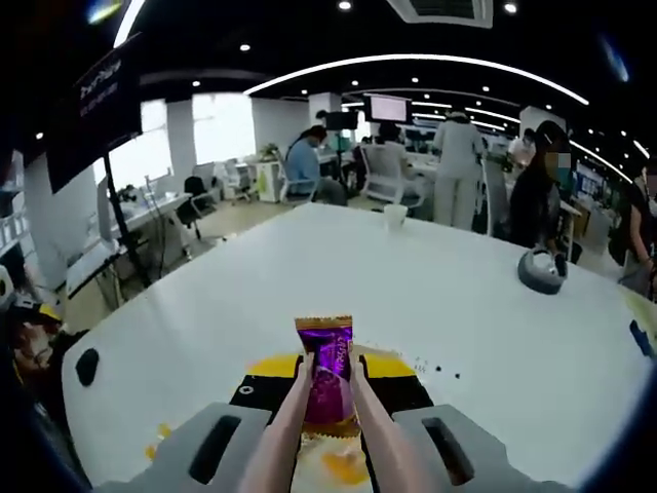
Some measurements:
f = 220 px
deeper object, the spot at pixel (463, 286) vs the spot at pixel (487, 401): The spot at pixel (463, 286)
viewer distance to the spot at pixel (381, 301): 0.525 m
the spot at pixel (386, 281) distance from the spot at pixel (381, 301): 0.098 m
